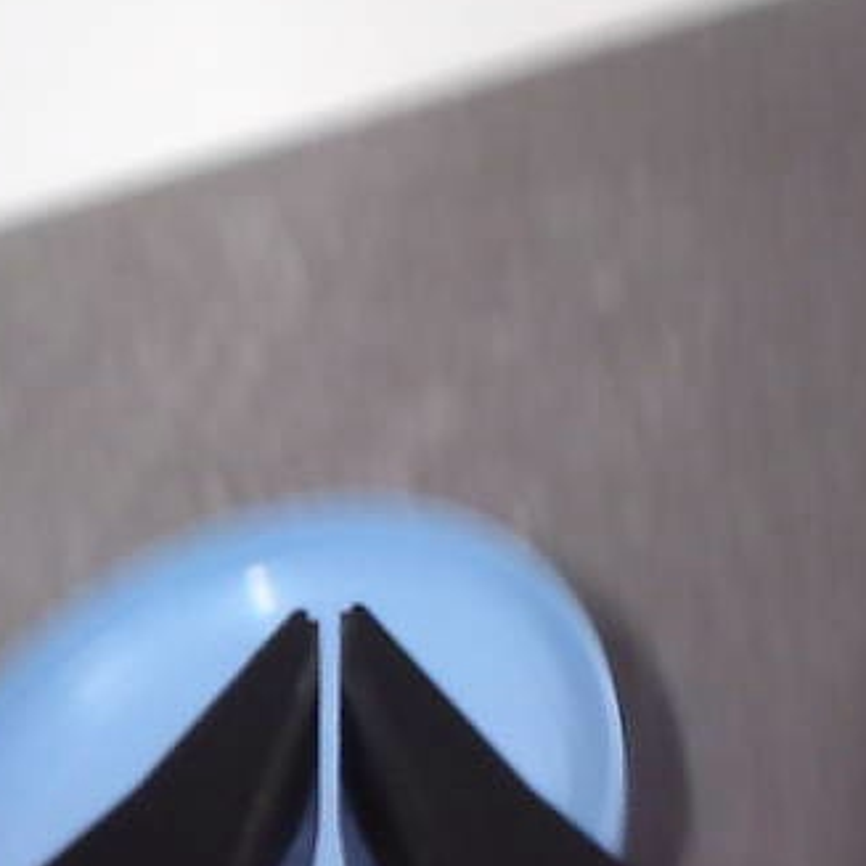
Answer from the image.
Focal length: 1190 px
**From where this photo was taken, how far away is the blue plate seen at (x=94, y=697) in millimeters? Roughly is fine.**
358

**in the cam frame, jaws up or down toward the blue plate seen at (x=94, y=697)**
down

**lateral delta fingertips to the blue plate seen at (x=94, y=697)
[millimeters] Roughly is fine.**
69 left

